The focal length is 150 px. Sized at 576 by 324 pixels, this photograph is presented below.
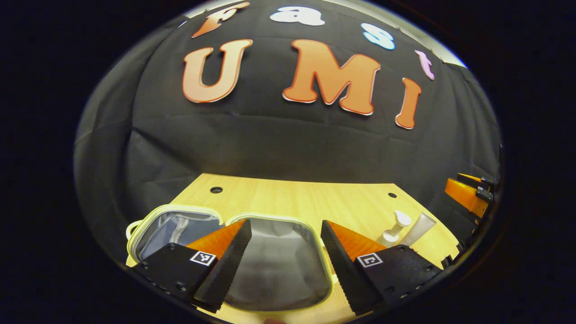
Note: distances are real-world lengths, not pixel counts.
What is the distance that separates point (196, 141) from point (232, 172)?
0.254m

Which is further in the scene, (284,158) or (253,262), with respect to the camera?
(284,158)

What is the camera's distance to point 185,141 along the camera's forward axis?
1.862ft

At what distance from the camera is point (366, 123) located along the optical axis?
1.832 ft

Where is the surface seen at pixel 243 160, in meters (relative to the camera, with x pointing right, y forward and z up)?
(-0.207, 0.654, 0.019)

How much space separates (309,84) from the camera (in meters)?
0.464

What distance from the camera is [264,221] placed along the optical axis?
358 mm

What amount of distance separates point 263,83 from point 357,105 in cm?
38.9

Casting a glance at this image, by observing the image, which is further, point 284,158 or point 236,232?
point 284,158

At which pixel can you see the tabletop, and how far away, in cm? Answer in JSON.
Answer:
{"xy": [292, 198], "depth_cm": 57.7}

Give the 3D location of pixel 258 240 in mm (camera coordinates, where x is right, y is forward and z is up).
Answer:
(-78, 329, -229)

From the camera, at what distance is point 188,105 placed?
0.486 metres

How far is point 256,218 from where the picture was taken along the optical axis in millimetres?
358

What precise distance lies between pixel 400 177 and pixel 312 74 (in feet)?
2.907

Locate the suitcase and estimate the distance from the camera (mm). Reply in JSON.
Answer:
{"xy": [274, 265], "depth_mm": 251}

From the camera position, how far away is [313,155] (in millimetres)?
634

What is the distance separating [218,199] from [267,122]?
1.327 ft

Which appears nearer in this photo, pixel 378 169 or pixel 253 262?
pixel 253 262

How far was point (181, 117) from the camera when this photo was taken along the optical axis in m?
0.506
